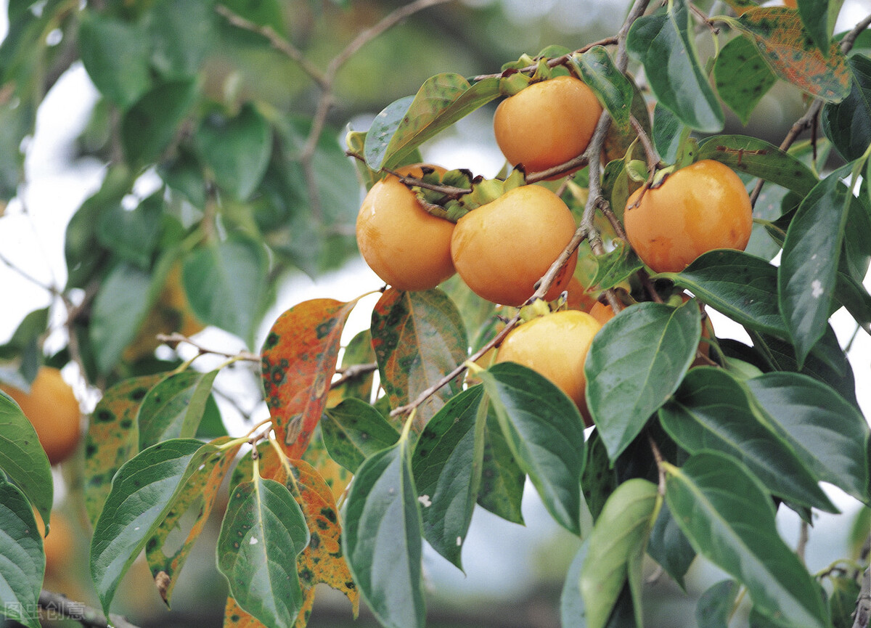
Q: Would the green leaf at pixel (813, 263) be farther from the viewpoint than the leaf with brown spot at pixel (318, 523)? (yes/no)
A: No.
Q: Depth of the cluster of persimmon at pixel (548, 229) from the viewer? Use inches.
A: Approx. 22.3 inches.
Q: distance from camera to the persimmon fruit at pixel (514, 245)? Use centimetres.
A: Approx. 56.3 centimetres.
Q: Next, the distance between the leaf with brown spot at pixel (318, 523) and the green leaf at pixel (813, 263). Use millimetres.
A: Approx. 300 millimetres.
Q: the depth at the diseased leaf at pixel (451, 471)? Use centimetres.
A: Approx. 55.6 centimetres.
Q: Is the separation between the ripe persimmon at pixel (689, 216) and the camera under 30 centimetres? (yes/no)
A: No.
